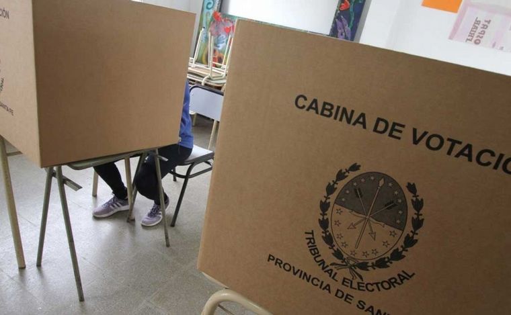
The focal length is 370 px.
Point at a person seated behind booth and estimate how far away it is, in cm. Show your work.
Pixel: (148, 173)
Edge pixels: (107, 216), (189, 88)
Apparent size = √((189 − 107)² + (216 − 88)²) = 152 px
Real size ≈ 85.7 cm
Depth = focal length × real size / apparent size = 370 × 85.7 / 152 = 208.6 cm
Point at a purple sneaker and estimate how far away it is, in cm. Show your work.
Pixel: (111, 207)
Edge pixels: (92, 214), (128, 201)
Apparent size = √((128 − 92)² + (214 − 201)²) = 38 px
Real size ≈ 23.1 cm
Depth = focal length × real size / apparent size = 370 × 23.1 / 38 = 224.9 cm
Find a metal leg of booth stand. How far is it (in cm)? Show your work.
Pixel: (68, 232)
Edge pixels: (58, 167), (82, 300)
Apparent size = √((82 − 58)² + (300 − 167)²) = 135 px
Real size ≈ 54.8 cm
Depth = focal length × real size / apparent size = 370 × 54.8 / 135 = 150.2 cm
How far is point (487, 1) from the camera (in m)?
2.459
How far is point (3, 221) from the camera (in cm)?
194.0
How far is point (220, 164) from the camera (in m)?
0.875
